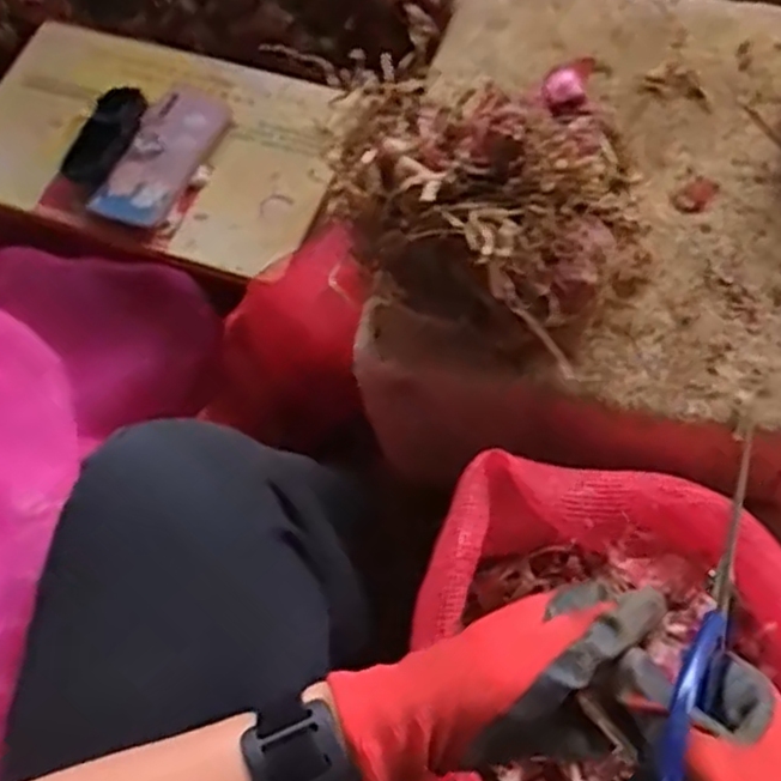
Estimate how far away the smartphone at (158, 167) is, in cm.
81.5
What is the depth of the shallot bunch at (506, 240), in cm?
58.1
